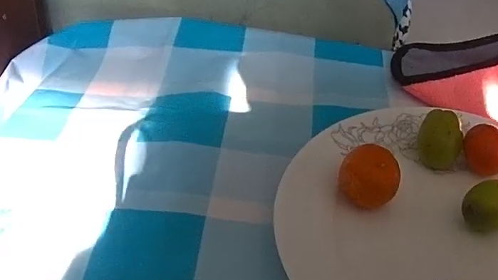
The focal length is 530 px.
1. In photo terms, if a rope tied to the white plate at x=361, y=268 is pulled rightwards, does the white plate at x=361, y=268 move toward the centre or away from the centre?
away from the centre
2. A tool is carried from the small orange at x=369, y=172 straight over to the green fruit at x=491, y=204. Does it head right or left in the picture?
right
3. Viewed from the camera, which direction does the green fruit at x=491, y=204 move if it trades places with the small orange at x=369, y=172: left or right?
left
